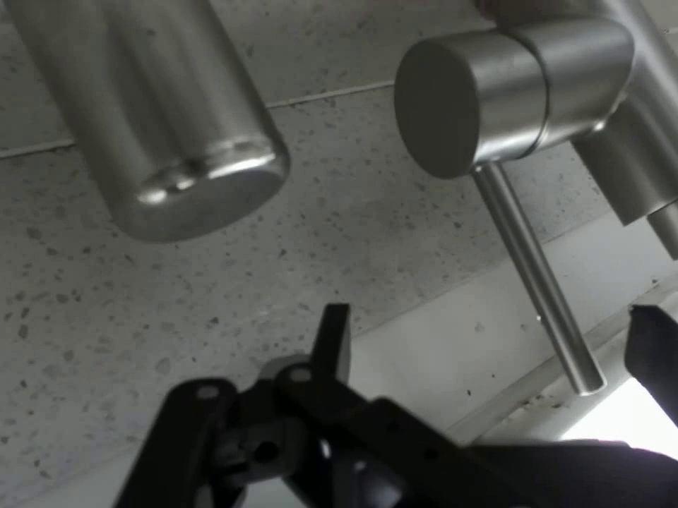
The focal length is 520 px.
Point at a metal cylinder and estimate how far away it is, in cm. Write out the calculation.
Location: (138, 62)
Opposite edges: (73, 134), (235, 51)
Apparent size = √((235 - 73)² + (134 - 51)²) = 182 px
True size ≈ 3.9 cm
Distance from the camera = focal length × true size / apparent size = 520 × 3.9 / 182 = 11.1 cm
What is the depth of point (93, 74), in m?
0.107
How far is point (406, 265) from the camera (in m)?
0.216
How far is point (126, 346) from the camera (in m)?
0.160
